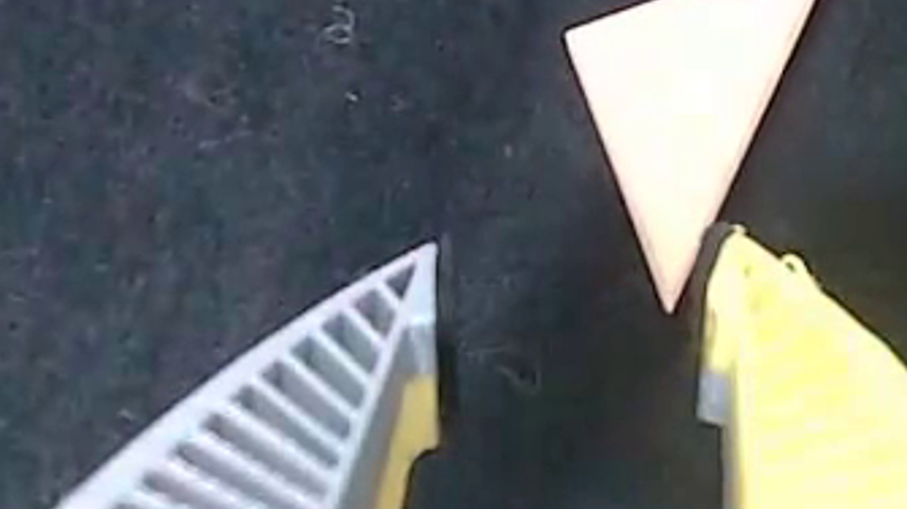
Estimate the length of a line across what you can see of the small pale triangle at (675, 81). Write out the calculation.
True size ≈ 2.6 cm
Endpoints: (569, 30), (759, 122)
Size in pixels = √((759 − 569)² + (122 − 30)²) = 211 px
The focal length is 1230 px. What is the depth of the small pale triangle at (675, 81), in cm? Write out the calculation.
Distance from the camera = focal length × true size / size in pixels = 1230 × 2.6 / 211 = 15.2 cm
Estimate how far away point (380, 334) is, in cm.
11.7
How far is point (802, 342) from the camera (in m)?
0.11
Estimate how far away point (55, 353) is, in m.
0.15
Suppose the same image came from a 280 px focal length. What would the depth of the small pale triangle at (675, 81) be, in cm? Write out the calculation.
Distance from the camera = focal length × true size / size in pixels = 280 × 2.6 / 211 = 3.5 cm
